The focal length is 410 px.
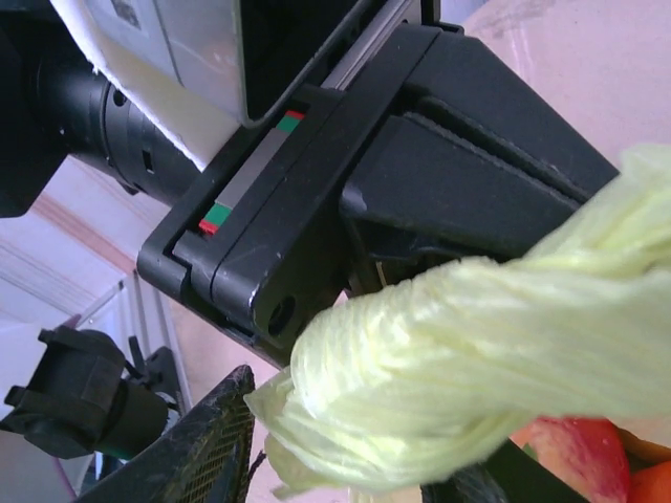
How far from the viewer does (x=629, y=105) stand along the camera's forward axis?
0.373 m

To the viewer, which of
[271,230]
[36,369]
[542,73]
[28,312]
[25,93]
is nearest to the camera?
[271,230]

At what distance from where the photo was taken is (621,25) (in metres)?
0.445

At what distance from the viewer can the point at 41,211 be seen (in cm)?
56.0

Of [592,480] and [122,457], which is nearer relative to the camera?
[592,480]

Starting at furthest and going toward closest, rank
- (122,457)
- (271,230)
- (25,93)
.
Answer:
(122,457)
(25,93)
(271,230)

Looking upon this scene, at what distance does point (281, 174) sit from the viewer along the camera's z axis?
0.266ft

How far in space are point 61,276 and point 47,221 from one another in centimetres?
9.0

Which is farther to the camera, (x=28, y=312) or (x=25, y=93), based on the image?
(x=28, y=312)

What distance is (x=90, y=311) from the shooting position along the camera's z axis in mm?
637

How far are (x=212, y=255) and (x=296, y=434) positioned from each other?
37mm

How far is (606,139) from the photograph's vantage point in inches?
14.30

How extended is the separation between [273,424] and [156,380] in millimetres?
425

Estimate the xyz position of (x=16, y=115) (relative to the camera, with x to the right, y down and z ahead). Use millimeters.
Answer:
(-104, -44, 134)

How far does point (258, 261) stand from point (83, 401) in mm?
322

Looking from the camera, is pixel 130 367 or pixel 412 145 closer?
pixel 412 145

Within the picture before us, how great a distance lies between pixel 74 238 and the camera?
59.6 centimetres

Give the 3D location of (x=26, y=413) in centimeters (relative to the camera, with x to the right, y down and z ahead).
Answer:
(-22.1, 11.9, 29.5)

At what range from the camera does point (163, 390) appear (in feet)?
1.440

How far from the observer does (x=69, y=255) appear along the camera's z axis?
1.982 ft

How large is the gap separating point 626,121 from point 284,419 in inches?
16.55

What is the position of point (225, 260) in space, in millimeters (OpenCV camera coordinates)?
(-20, 2, 76)

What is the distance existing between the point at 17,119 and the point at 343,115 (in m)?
0.118
